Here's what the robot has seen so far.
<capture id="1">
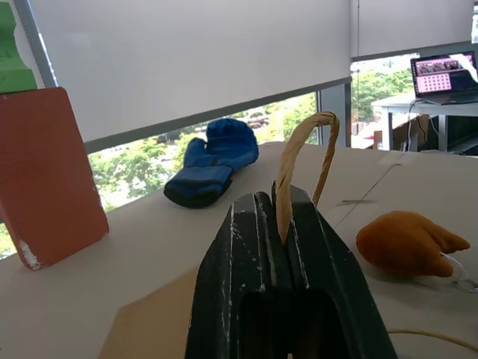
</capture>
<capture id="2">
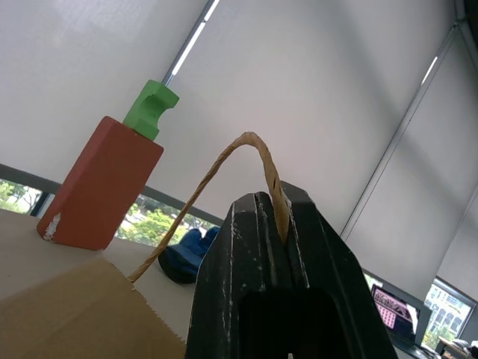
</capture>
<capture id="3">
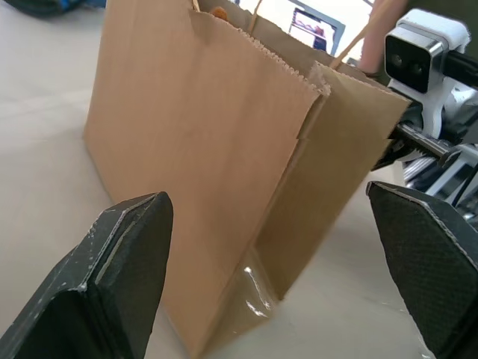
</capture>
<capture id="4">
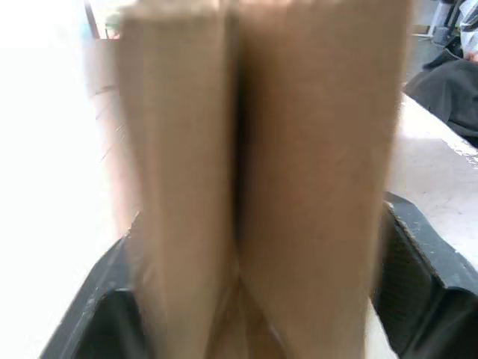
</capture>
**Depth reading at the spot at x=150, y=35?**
Depth: 5.1 centimeters.

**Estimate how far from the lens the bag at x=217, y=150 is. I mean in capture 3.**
12.4 centimeters from the camera.

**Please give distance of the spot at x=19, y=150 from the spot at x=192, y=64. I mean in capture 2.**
50.5 centimeters

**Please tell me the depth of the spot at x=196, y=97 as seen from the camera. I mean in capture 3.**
13.2 centimeters.

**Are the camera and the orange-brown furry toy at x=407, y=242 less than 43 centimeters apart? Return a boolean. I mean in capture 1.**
True

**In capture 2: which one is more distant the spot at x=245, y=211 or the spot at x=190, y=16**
The more distant is the spot at x=190, y=16.

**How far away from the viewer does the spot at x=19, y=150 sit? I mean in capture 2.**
It's about 67.2 centimeters away.

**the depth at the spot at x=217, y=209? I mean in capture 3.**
Approximately 12.4 centimeters.

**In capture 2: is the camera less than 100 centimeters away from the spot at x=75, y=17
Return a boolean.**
True

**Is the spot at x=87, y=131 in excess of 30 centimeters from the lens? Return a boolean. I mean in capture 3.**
False

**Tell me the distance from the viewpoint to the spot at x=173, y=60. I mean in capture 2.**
Approximately 83.8 centimeters.

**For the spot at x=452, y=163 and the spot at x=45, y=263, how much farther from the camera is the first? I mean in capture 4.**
It's 8.9 centimeters farther away.

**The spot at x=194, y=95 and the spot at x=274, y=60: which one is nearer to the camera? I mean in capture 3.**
Looks like the spot at x=274, y=60.

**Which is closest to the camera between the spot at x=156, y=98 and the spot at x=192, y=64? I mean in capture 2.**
The spot at x=156, y=98 is closest.

